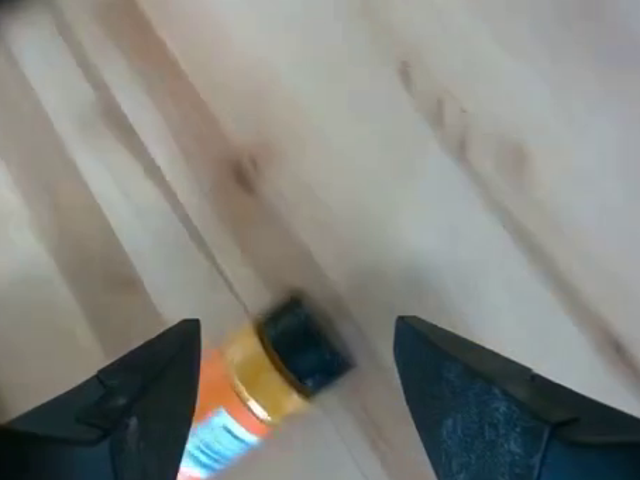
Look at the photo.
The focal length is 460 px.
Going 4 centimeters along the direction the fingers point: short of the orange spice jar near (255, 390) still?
yes
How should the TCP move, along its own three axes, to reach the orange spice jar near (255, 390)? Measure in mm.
left 12, down 65, forward 67
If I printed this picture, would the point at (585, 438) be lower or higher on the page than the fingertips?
lower
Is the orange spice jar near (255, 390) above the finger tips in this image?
no
